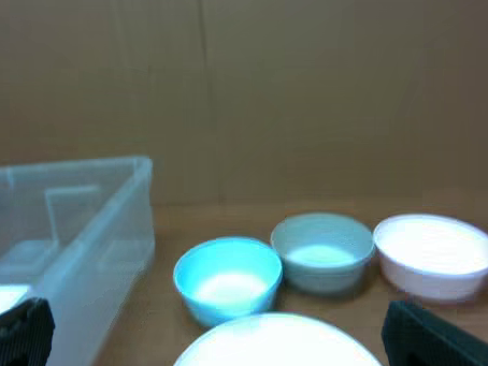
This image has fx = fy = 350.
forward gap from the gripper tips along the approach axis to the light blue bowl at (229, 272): 29.4 centimetres
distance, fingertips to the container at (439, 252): 43.1 centimetres
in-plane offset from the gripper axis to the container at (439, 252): Right by 27.4 centimetres; down by 17.2 centimetres
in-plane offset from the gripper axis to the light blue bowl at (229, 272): Right by 1.9 centimetres; down by 20.9 centimetres
